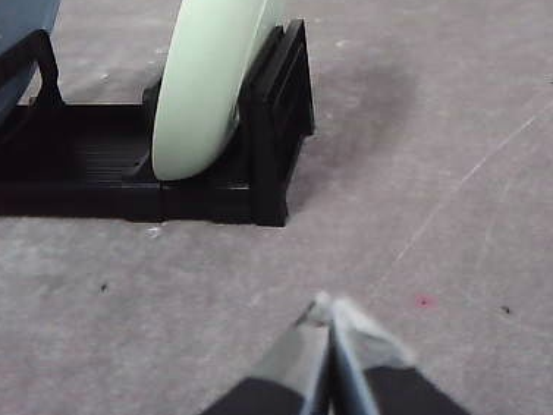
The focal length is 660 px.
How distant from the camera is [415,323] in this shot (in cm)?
29.9

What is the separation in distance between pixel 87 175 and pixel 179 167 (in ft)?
0.38

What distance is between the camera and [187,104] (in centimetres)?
30.0

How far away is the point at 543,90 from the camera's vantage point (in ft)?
1.55

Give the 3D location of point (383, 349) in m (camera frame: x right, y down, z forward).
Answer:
(0.017, 0.023, 0.106)

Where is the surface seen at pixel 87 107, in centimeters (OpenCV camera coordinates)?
(-13.5, -7.2, 48.7)

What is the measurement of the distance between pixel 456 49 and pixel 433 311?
0.32 meters

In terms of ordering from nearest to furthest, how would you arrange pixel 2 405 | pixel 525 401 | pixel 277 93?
pixel 525 401 < pixel 2 405 < pixel 277 93

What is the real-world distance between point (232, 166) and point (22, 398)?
0.15 m

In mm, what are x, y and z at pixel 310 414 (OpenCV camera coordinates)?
(5, 30, 97)

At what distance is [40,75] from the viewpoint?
0.51m

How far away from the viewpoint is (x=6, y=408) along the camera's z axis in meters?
0.29

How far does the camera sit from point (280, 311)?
12.48 inches

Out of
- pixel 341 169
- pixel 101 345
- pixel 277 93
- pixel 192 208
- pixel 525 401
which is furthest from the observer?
pixel 341 169

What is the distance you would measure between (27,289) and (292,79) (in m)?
0.19

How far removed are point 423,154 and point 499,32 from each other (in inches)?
8.80

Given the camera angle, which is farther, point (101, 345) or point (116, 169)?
point (116, 169)

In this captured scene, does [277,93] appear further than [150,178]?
No

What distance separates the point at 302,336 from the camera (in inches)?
4.34

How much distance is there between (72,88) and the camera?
574 mm

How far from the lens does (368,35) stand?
23.68 inches

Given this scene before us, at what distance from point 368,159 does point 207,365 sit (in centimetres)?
18.5

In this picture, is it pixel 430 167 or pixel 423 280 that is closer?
pixel 423 280
